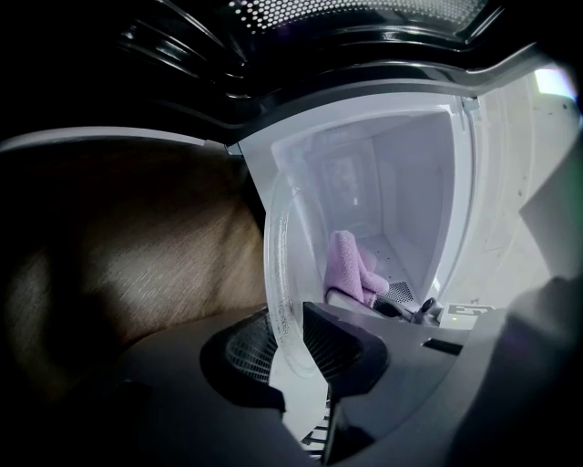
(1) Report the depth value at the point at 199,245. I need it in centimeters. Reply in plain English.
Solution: The point at 199,245 has a depth from the camera of 8.7 cm.
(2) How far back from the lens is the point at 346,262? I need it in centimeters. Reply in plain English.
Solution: Relative to the camera, the point at 346,262 sits at a depth of 14.5 cm.
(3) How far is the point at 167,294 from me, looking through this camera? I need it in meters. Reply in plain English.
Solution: In this image, the depth of the point at 167,294 is roughly 0.059 m.
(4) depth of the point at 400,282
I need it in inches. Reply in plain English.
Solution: The camera is separated from the point at 400,282 by 9.2 in.
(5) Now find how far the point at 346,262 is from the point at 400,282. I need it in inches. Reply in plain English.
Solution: A straight line from the point at 400,282 to the point at 346,262 would be 7.8 in long.
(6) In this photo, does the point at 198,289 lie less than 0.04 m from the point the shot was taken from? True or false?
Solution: false
